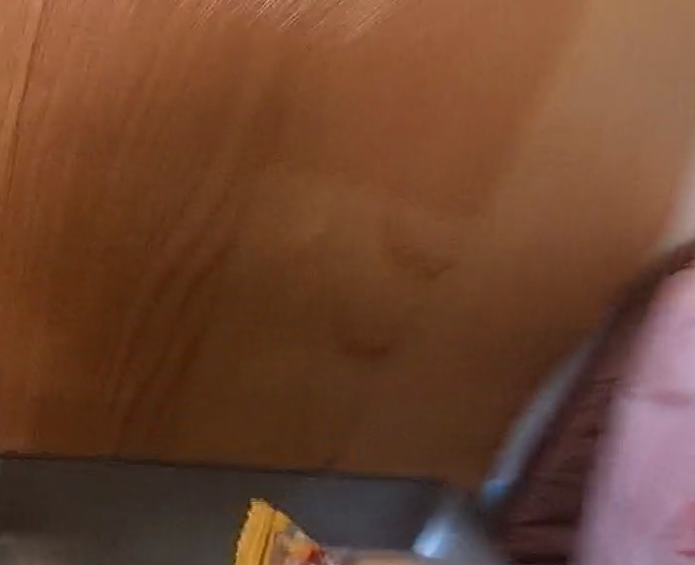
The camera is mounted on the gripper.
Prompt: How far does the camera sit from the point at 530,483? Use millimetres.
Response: 392

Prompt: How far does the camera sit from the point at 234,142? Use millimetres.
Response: 257

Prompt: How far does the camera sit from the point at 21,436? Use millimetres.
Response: 300

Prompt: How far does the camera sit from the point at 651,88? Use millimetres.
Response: 275

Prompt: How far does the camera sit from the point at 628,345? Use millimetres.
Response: 344

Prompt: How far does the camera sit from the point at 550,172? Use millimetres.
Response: 285

